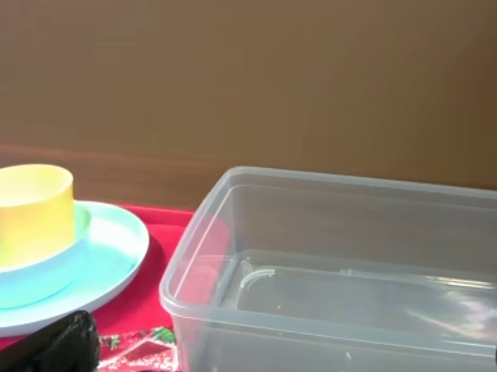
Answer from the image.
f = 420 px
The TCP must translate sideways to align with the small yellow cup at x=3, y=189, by 24.9 centimeters left.
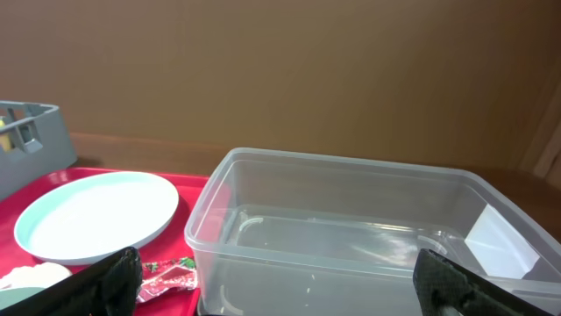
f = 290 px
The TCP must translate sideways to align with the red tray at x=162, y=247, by 14.0 centimeters left.
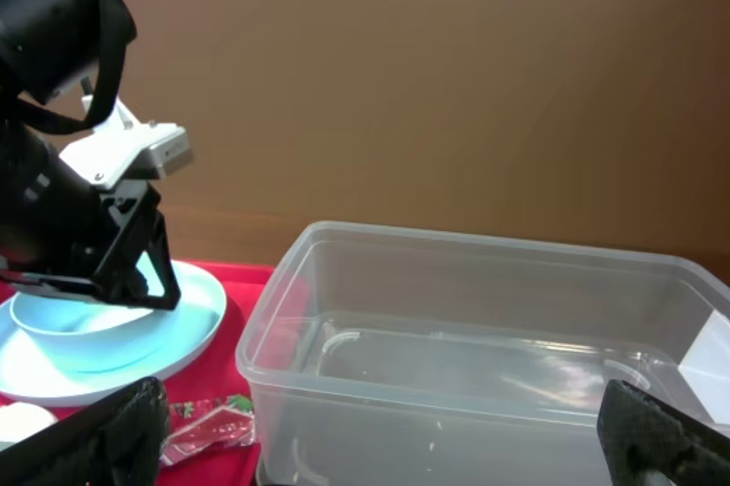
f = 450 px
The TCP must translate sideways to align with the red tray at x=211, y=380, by 13.2 centimeters left.
